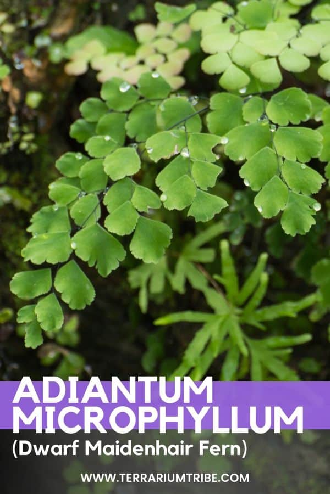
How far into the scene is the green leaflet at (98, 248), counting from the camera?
It's roughly 220mm from the lens.
